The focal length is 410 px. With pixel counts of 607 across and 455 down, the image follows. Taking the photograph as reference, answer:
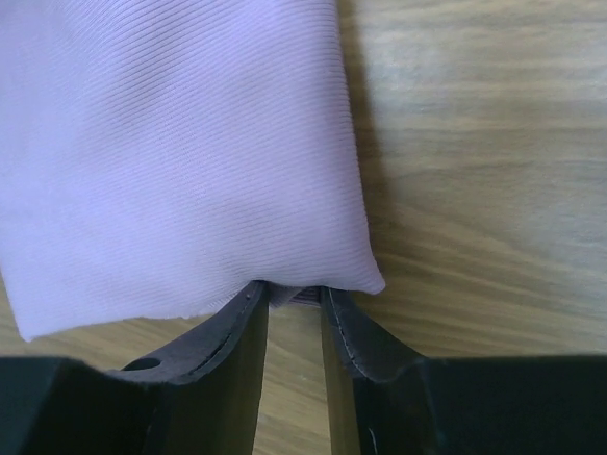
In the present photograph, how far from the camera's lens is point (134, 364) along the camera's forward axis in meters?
0.073

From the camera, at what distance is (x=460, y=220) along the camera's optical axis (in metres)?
0.127

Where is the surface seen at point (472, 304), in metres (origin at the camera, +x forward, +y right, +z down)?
(0.132, 0.055, 0.025)

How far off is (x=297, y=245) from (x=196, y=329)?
0.133ft

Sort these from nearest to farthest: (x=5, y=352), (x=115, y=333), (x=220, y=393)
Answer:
(x=220, y=393), (x=115, y=333), (x=5, y=352)

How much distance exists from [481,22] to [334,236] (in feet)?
0.234

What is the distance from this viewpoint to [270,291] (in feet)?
0.474

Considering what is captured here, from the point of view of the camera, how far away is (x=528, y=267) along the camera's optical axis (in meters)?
0.122

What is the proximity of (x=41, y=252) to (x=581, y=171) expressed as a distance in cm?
19.5

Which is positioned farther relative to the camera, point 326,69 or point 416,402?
point 326,69

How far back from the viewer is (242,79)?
4.85 inches

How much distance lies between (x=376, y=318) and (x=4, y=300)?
0.755 ft

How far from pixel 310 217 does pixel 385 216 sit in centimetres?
3.0

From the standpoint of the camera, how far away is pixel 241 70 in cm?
12.3

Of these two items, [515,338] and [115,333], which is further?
[115,333]

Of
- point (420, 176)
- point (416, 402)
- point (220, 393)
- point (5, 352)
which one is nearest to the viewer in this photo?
point (416, 402)

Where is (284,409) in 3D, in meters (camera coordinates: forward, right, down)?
(0.178, -0.008, 0.079)

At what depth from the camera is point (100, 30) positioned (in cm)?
13.1

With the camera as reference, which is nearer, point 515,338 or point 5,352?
point 515,338

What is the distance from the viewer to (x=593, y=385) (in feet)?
0.104

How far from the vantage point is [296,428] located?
0.178 meters

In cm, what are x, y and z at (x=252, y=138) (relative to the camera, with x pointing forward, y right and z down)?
(12.5, -1.5, -2.7)
